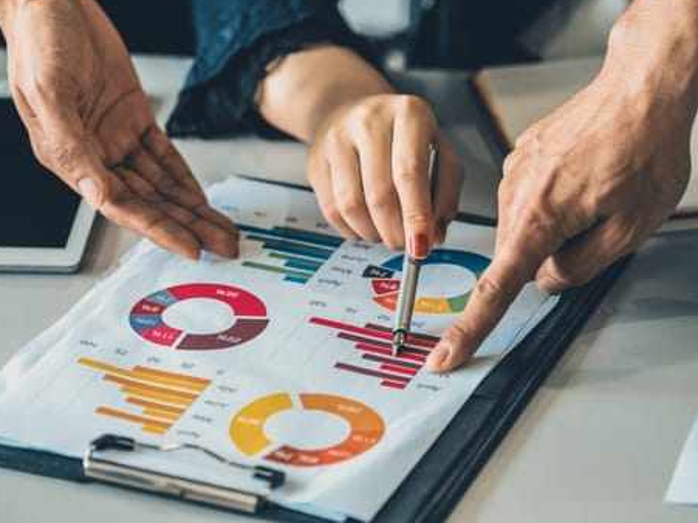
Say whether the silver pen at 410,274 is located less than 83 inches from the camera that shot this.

Yes.

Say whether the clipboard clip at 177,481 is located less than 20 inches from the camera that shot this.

No.

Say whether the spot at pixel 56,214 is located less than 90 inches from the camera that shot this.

Yes.

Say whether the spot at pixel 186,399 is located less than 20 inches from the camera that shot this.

No.

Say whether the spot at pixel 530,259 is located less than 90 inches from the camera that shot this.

Yes.

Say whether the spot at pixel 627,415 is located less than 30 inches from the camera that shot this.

No.

